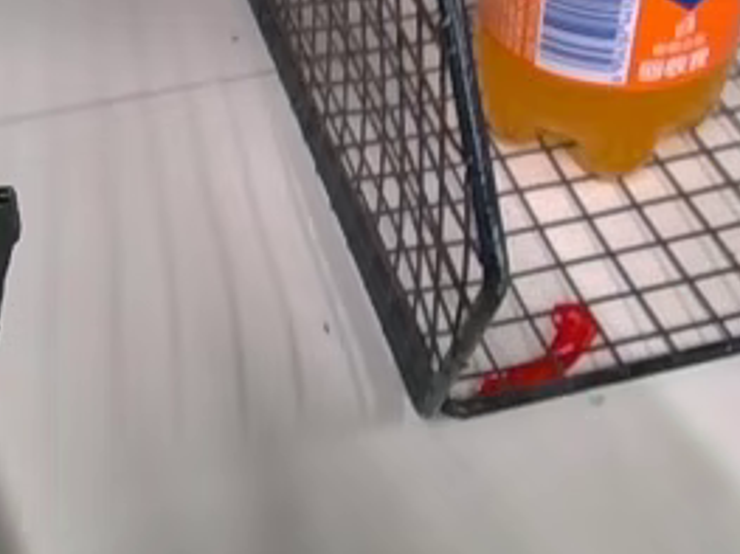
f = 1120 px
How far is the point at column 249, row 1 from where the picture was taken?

32.8 cm

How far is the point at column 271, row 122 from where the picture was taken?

29.2 cm

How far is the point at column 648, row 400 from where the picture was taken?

23.5 cm

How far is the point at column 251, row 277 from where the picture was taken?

25.6 cm

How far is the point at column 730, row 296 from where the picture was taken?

25.2 cm

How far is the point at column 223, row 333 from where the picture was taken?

24.6 cm

